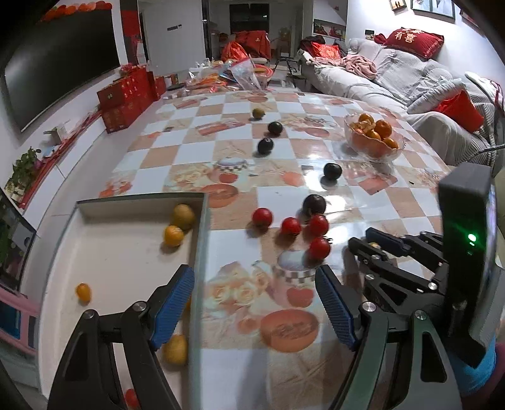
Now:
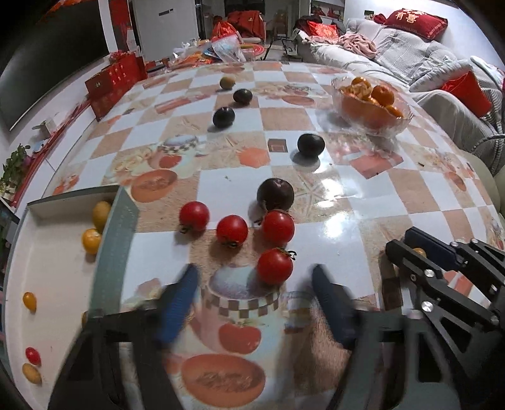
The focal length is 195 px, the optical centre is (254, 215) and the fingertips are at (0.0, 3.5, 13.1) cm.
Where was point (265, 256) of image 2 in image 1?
[314, 243]
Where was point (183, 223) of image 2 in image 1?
[256, 222]
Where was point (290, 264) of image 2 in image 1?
[329, 247]
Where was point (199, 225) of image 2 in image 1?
[268, 224]
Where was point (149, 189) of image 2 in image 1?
[214, 198]
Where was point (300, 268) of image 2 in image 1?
[333, 251]
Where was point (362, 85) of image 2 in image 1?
[367, 122]
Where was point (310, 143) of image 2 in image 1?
[332, 170]
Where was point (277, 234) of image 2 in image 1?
[319, 230]
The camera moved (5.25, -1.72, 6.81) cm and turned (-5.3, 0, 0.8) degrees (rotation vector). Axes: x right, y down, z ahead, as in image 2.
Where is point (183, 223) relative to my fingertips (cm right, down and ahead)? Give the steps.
Same point in image 1: (256, 222)
Lens distortion: small
With the camera's turn undone = (256, 222) rotated by (5.3, 0, -0.8) degrees = (256, 204)
Parallax in x = 256 − 183 = 73 px
Pixels from centre = 256 − 254 = 2 px
Depth = (focal length × move right − pixels from centre × move ahead) / parallax = (195 × 5.25 − 2 × 6.81) / 73 = (1023.75 − 13.62) / 73 = 1010.13 / 73 = 13.8 cm
Right of the camera ≈ -5.2 cm
Down from the camera ≈ 0.5 cm
From the fingertips = (right, down, depth) − fingertips = (-5.2, 0.5, 13.8) − (0.0, 3.5, 13.1) = (-5.2, -3.0, 0.7) cm
Between the fingers? no
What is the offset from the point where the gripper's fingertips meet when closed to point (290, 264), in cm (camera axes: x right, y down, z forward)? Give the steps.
Same point in image 1: (329, 247)
Lens distortion: too large to triangulate
Depth ≈ 11.3 cm
Right of the camera = (x − centre x) × depth / focal length = (290 − 254) × 11.3 / 195 = 2.1 cm
Down from the camera = (y − centre y) × depth / focal length = (264 − 215) × 11.3 / 195 = 2.8 cm
From the fingertips = (right, down, depth) − fingertips = (2.1, 2.8, 11.3) − (0.0, 3.5, 13.1) = (2.1, -0.7, -1.8) cm
Between the fingers? maybe
